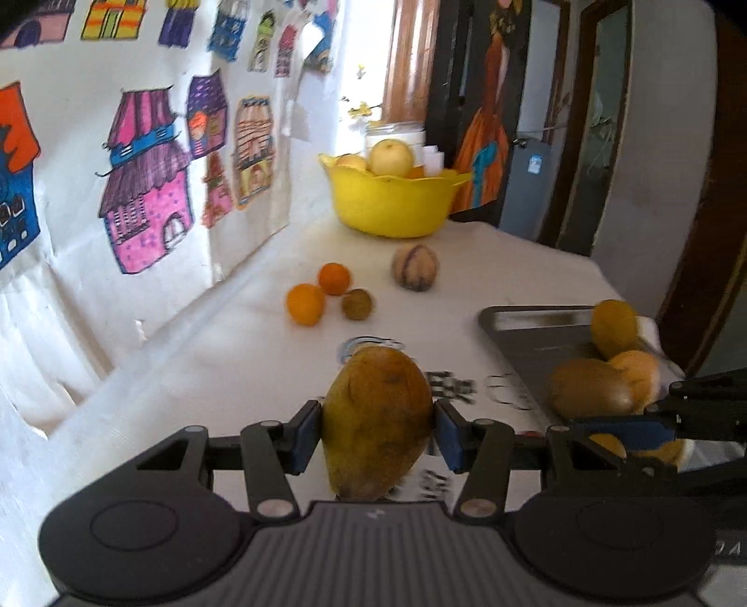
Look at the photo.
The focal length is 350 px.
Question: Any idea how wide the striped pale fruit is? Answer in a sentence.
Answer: For the striped pale fruit, the width is 49 mm.

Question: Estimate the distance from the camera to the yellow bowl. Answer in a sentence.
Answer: Seen from the camera, the yellow bowl lies at a depth of 409 mm.

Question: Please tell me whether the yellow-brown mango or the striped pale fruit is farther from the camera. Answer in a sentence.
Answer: Between the yellow-brown mango and the striped pale fruit, the object deeper in the scene is the striped pale fruit.

